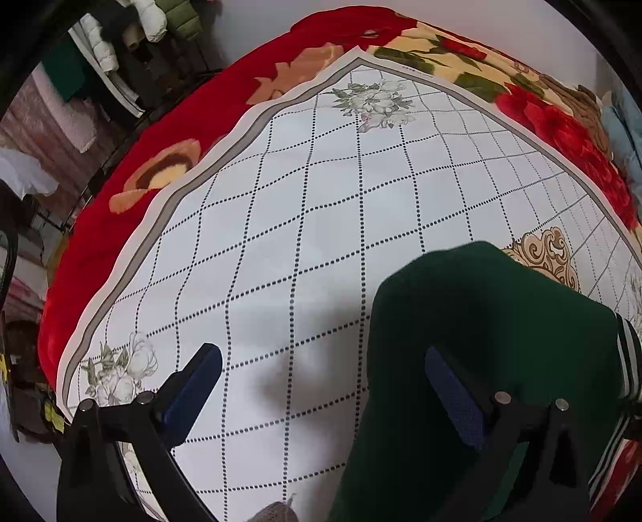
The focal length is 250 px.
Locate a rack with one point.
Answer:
[120, 52]

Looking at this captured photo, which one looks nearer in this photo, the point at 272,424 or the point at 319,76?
the point at 272,424

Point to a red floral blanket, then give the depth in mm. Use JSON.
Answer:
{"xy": [120, 209], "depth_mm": 228}

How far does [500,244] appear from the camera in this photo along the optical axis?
0.629 feet

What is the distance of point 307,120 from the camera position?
0.879ft

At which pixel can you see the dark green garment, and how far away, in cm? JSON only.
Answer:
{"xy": [482, 321], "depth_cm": 12.9}

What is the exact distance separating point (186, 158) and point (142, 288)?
0.172 metres

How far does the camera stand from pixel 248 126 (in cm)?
26.1

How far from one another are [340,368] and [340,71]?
431 millimetres

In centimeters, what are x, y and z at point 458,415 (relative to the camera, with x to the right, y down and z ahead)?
(5.2, 5.4, 7.2)

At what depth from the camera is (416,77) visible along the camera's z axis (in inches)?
12.02

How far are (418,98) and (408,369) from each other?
364 mm

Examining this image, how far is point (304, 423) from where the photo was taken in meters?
0.159

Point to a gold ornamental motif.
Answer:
(550, 253)

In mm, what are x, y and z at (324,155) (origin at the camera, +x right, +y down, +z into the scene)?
(3, -124, 242)

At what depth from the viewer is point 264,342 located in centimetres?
18.2

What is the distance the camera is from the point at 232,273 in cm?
20.1

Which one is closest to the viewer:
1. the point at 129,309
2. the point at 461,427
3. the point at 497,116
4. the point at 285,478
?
the point at 461,427

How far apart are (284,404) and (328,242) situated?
133 mm

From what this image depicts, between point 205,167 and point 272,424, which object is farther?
point 205,167

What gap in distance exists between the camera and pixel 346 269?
19.5 centimetres
